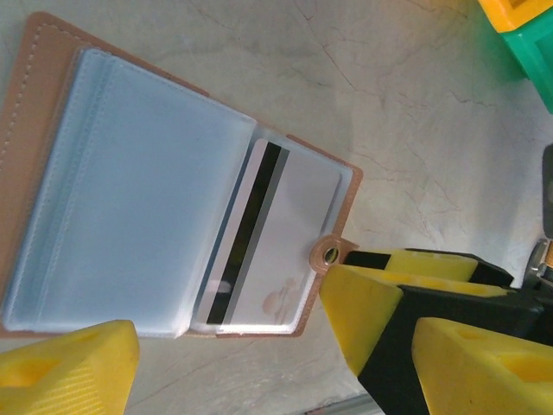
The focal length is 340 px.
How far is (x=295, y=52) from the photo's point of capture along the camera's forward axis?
153 millimetres

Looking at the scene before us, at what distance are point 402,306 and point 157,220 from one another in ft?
0.29

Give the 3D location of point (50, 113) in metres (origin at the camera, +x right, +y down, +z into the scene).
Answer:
(-0.070, -0.030, 0.107)

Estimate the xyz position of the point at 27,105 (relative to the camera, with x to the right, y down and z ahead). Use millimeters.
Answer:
(-76, -32, 104)

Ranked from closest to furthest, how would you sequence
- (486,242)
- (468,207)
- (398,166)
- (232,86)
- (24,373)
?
(24,373) < (232,86) < (398,166) < (468,207) < (486,242)

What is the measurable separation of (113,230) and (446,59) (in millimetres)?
219

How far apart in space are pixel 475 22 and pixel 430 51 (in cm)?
5.0

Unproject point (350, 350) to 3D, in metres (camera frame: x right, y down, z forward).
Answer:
(0.028, 0.050, 0.118)

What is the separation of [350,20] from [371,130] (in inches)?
2.32

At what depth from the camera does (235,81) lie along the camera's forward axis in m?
0.14

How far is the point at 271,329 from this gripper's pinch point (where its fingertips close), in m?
0.09

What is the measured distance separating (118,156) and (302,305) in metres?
0.12

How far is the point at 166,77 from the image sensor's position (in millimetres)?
125

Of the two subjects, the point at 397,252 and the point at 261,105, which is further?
the point at 397,252

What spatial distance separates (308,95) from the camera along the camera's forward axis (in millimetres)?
163

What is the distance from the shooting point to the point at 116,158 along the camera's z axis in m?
0.11

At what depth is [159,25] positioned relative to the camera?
119mm

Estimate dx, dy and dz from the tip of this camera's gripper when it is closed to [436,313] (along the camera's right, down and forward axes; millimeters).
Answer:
(50, -3, 11)

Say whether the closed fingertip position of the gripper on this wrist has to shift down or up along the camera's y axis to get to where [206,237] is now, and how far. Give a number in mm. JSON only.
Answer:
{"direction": "up", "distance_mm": 23}

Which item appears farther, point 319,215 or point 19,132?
point 319,215

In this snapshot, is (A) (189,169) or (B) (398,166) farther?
(B) (398,166)

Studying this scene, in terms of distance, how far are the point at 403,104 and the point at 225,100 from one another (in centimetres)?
11.8

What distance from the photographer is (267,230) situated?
15.8 cm

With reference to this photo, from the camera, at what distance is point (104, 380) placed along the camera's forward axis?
0.08 meters

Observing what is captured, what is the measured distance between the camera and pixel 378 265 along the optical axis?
0.572 feet

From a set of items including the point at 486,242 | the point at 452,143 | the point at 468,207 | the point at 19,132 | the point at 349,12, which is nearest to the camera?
the point at 19,132

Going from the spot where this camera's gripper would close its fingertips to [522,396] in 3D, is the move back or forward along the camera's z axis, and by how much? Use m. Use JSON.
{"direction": "back", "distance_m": 0.037}
